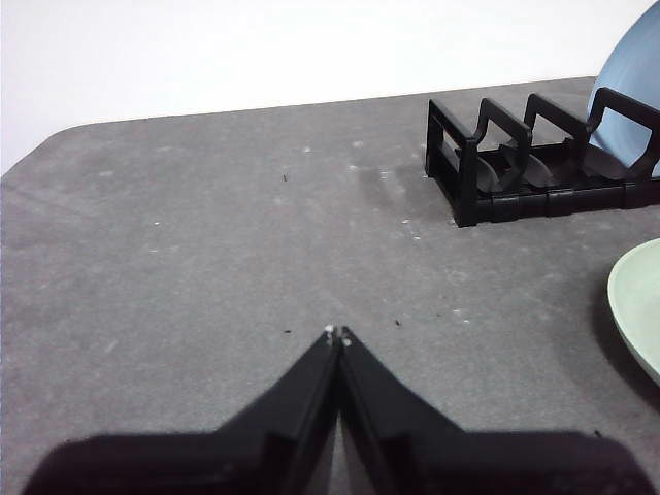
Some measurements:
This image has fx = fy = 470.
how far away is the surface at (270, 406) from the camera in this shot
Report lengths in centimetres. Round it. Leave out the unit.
9

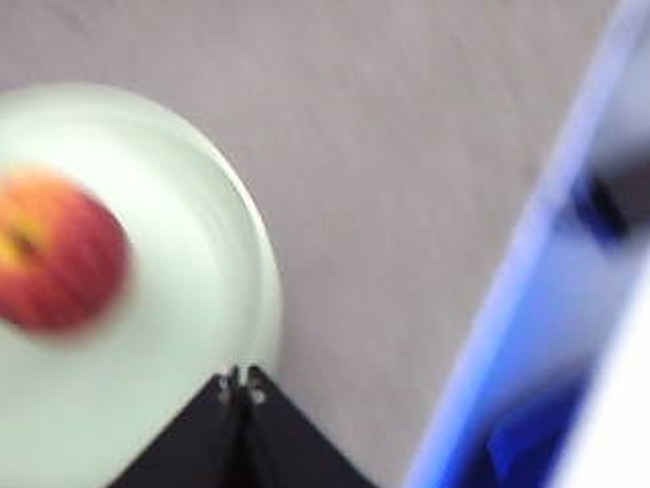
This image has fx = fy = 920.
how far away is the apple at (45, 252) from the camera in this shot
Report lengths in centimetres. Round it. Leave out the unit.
38

